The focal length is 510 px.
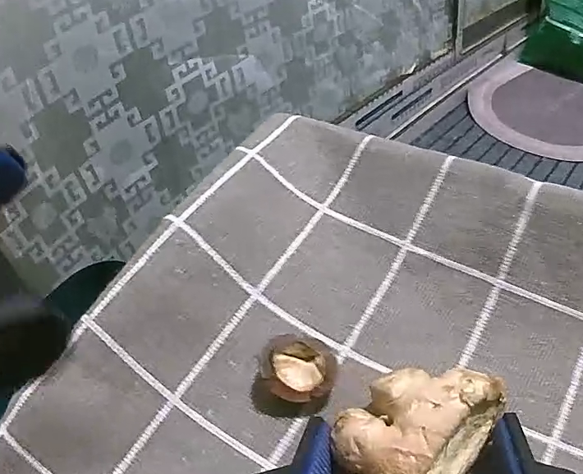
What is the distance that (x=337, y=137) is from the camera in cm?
18.7

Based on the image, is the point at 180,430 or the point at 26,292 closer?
the point at 180,430

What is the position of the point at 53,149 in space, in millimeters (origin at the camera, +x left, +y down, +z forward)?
(251, -94, 479)

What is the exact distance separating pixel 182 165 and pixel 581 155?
0.747 metres

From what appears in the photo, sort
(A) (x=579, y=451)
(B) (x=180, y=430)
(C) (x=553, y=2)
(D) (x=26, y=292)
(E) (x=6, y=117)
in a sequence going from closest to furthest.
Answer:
1. (A) (x=579, y=451)
2. (B) (x=180, y=430)
3. (E) (x=6, y=117)
4. (D) (x=26, y=292)
5. (C) (x=553, y=2)

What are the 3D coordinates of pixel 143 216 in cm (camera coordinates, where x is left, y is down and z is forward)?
(18.4, -2.8, 60.4)

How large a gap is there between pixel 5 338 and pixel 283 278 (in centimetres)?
9.4

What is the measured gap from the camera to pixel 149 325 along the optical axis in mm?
138

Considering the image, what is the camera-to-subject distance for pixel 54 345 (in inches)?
3.43

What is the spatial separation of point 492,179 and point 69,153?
1.516ft

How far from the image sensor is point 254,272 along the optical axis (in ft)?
0.515

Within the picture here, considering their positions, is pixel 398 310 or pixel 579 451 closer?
pixel 579 451

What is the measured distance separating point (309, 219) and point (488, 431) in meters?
0.093

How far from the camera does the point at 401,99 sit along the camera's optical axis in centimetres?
90.3

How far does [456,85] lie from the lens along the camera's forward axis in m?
1.026

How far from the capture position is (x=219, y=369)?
5.52 inches

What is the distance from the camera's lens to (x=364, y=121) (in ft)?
2.793

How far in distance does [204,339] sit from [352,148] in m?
0.087

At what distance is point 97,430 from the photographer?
4.88 inches

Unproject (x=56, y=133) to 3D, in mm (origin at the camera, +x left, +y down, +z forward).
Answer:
(246, -109, 473)

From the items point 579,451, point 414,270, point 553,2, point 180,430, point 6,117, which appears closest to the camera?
point 579,451

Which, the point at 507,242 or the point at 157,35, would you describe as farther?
the point at 157,35
